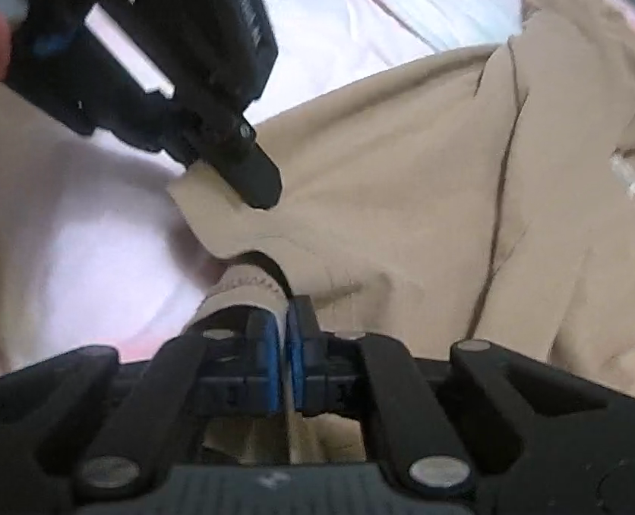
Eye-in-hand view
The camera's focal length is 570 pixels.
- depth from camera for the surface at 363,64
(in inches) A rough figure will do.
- 12in
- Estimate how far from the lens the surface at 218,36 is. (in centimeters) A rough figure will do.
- 12cm
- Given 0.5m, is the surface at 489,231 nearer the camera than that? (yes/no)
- yes
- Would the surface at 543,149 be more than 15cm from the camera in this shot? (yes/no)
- yes
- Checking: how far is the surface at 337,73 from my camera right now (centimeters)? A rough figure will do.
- 29cm
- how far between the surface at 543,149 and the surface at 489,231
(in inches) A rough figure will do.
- 3in
